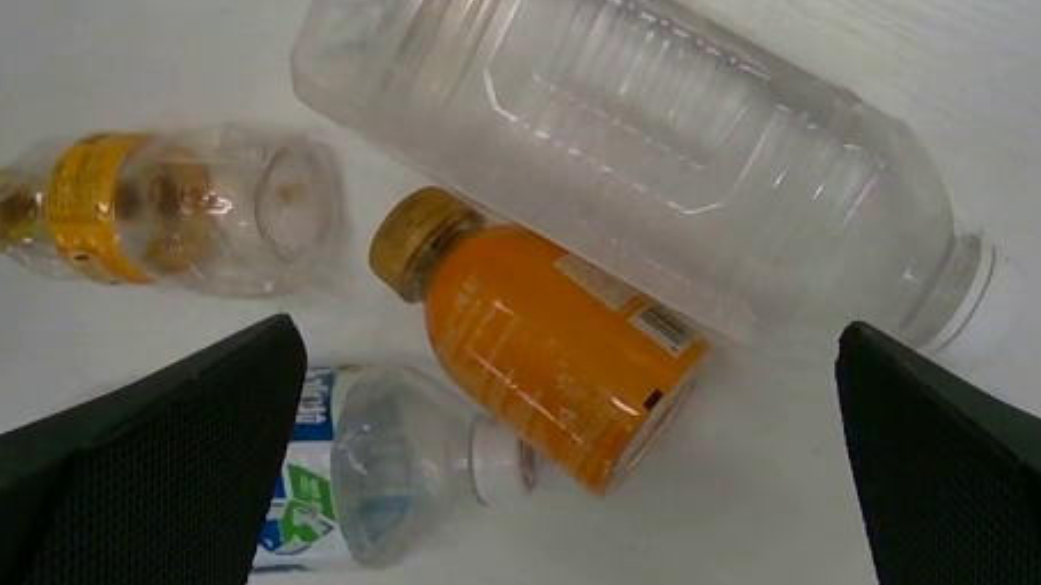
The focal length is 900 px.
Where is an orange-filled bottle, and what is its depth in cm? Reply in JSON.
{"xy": [576, 359], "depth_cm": 27.9}
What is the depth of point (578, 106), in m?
0.294
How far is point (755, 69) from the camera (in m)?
0.291
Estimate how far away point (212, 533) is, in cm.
11.7
